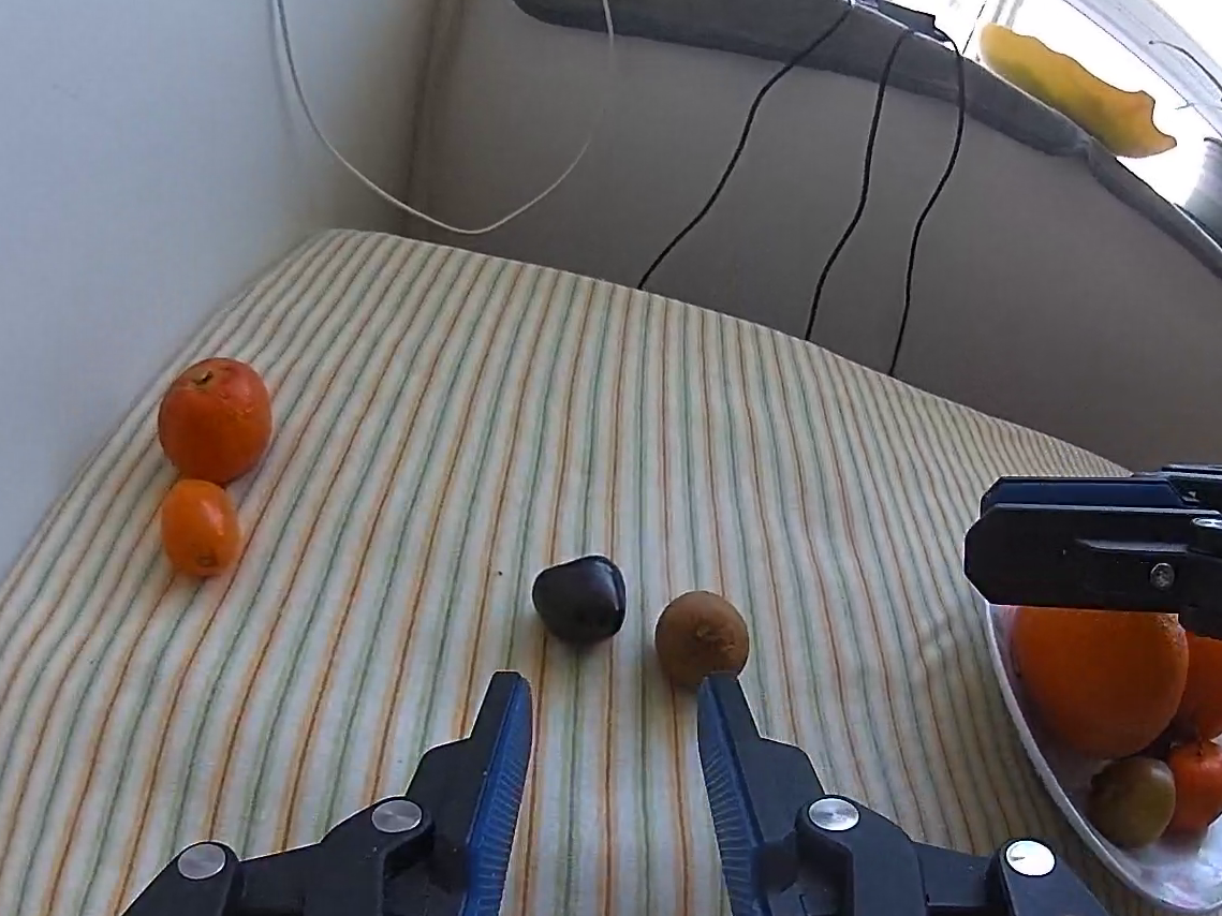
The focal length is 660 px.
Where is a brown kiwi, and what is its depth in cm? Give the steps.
Location: (701, 637)
Opposite edges: (657, 653), (745, 622)
Apparent size = sqrt((745 - 657)**2 + (653 - 622)**2) = 93 px
Physical size ~ 2.5 cm
Distance = focal length * physical size / apparent size = 660 * 2.5 / 93 = 17.7 cm
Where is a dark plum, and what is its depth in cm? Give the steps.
Location: (580, 597)
Opposite edges: (540, 616), (625, 587)
Apparent size = sqrt((625 - 540)**2 + (616 - 587)**2) = 90 px
Physical size ~ 2.4 cm
Distance = focal length * physical size / apparent size = 660 * 2.4 / 90 = 17.6 cm
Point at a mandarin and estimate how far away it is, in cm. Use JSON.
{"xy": [216, 420], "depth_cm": 16.8}
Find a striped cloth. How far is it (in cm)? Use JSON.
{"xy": [521, 410], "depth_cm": 24.0}
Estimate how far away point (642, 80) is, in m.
0.364
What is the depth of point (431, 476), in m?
0.207
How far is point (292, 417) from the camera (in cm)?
20.8
